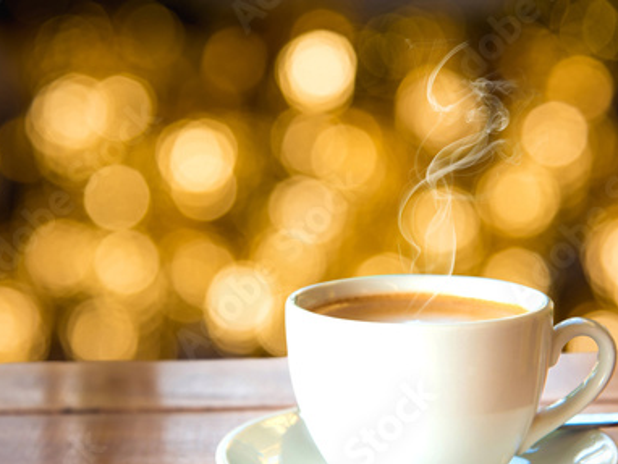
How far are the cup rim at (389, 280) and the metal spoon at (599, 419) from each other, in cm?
About 9.5cm.
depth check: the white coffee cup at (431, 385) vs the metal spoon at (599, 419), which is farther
That's the metal spoon.
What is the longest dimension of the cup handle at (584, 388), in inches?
It's 2.1in long.
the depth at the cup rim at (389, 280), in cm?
I'd estimate 50.1cm.
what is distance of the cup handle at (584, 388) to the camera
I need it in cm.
The cup handle at (584, 388) sits about 46.3cm away.
